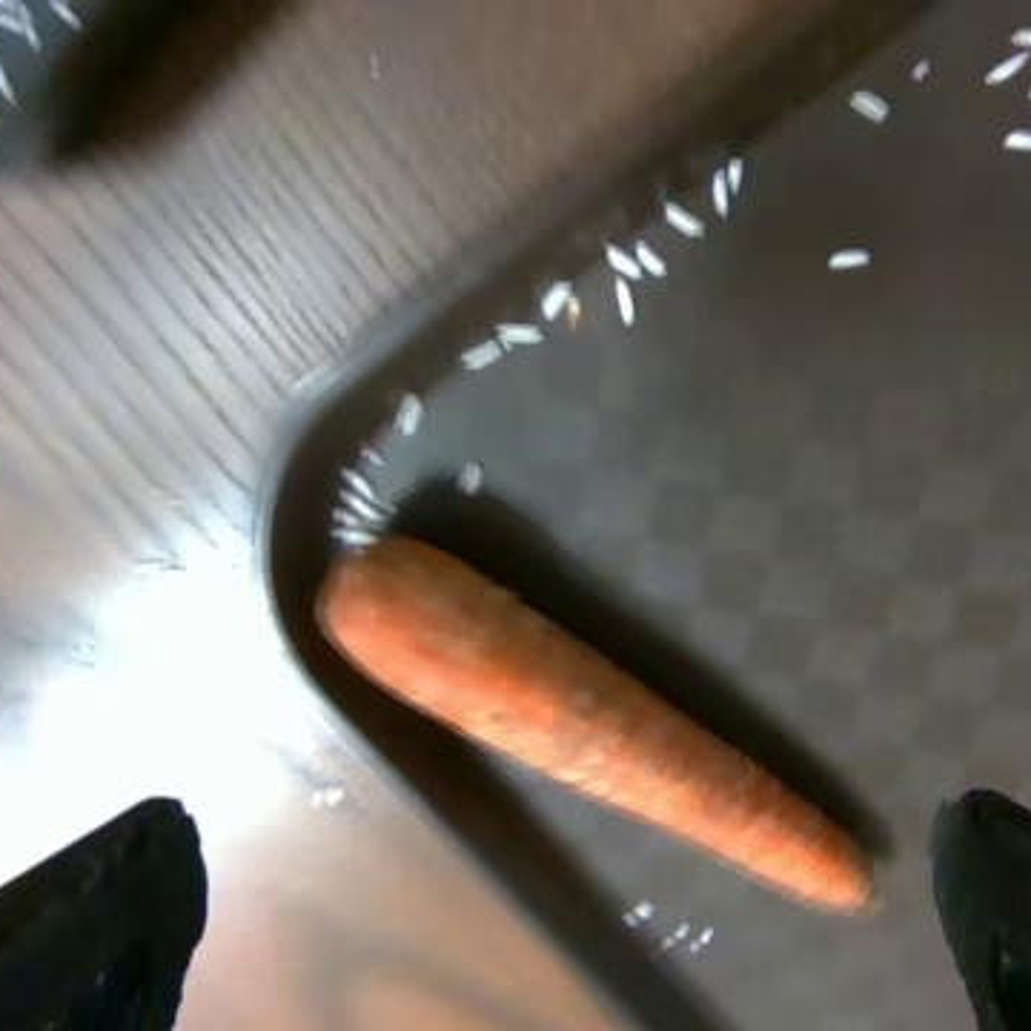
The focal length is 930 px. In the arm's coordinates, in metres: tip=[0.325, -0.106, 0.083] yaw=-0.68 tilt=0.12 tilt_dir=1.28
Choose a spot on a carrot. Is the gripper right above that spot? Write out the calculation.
Carrot: at (442, 634)
Spot straight below the gripper: (577, 529)
Offset right in the picture: about -0.024 m
Offset up in the picture: about -0.014 m
Picture right, in the arm's axes = (cos(yaw), sin(yaw)) = (cos(-0.68), sin(-0.68)) = (0.778, -0.629)
Picture up, in the arm's axes = (-sin(yaw), cos(yaw)) = (0.629, 0.778)
Move = offset right * picture right + offset up * picture up = -0.024 * (0.778, -0.629) + (-0.014) * (0.629, 0.778) = (-0.027, 0.004) m
Goal = tip + move = (0.325, -0.106) + (-0.027, 0.004) = (0.298, -0.102) m
Distance to move = sqrt((-0.027)^2 + 0.004^2) = 0.027 m
Lined up (within 0.02 m)? 0.027 >= 0.02, so no
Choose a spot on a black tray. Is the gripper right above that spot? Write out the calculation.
Black tray: at (995, 505)
Spot straight below the gripper: (577, 529)
Offset right in the picture: about 0.079 m
Offset up in the picture: about 0.007 m
Picture right, in the arm's axes = (cos(yaw), sin(yaw)) = (cos(-0.68), sin(-0.68)) = (0.778, -0.629)
Picture up, in the arm's axes = (-sin(yaw), cos(yaw)) = (0.629, 0.778)
Move = offset right * picture right + offset up * picture up = 0.079 * (0.778, -0.629) + 0.007 * (0.629, 0.778) = (0.066, -0.044) m
Goal = tip + move = (0.325, -0.106) + (0.066, -0.044) = (0.391, -0.150) m
Distance to move = sqrt(0.066^2 + (-0.044)^2) = 0.079 m
Lined up (within 0.02 m)? 0.079 >= 0.02, so no
